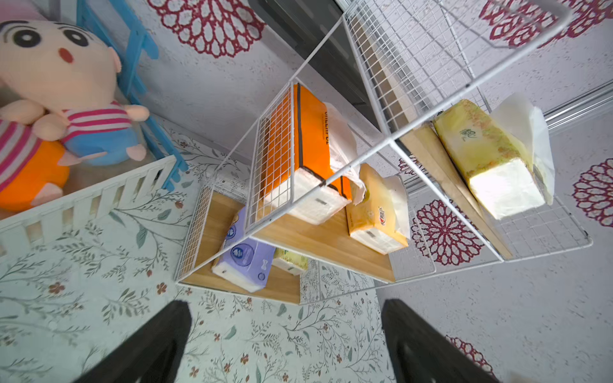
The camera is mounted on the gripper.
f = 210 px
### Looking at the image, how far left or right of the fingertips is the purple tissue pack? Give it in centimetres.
left by 9.0 centimeters

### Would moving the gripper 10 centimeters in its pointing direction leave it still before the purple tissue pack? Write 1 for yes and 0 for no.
1

